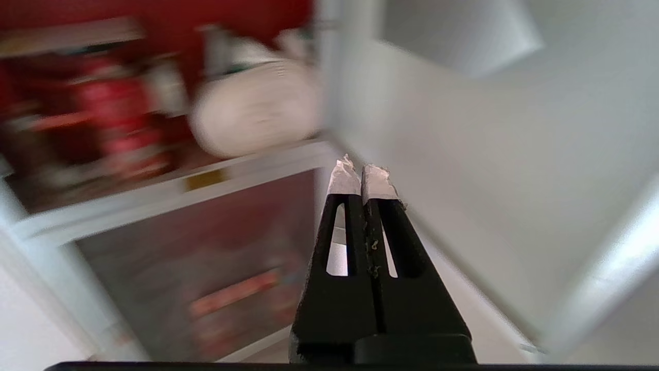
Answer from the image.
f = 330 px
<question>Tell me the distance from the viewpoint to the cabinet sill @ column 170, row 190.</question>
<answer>67.6 cm</answer>
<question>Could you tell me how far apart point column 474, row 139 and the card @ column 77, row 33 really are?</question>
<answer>63.3 cm</answer>
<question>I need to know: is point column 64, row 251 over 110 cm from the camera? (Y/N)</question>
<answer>N</answer>
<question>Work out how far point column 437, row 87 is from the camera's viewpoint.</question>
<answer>48.9 cm</answer>
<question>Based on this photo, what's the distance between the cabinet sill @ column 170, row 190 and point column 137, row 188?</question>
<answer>5.9 cm</answer>
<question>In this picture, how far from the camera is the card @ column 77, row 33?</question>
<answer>52.8 cm</answer>
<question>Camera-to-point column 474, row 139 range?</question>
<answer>46.2 cm</answer>
